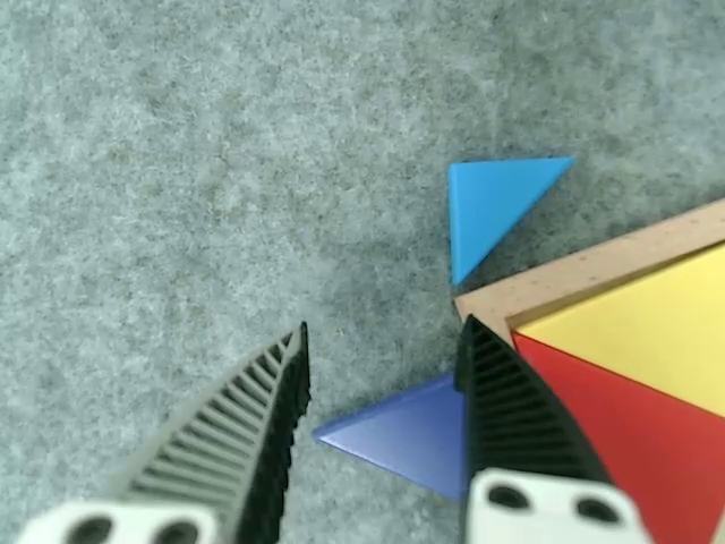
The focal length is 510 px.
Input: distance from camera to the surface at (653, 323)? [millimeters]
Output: Measured from the camera, the surface at (653, 323) is 137 mm away.
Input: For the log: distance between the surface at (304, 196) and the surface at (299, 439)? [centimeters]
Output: Measured in 3D, the distance from the surface at (304, 196) to the surface at (299, 439) is 7.5 cm.
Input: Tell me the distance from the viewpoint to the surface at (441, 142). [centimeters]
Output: Seen from the camera, the surface at (441, 142) lies at a depth of 15.8 cm.
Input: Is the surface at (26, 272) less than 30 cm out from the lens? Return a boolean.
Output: true
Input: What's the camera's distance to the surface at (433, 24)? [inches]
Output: The surface at (433, 24) is at a depth of 6.3 in.
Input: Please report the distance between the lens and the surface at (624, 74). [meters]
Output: From the viewpoint of this photo, the surface at (624, 74) is 0.155 m away.
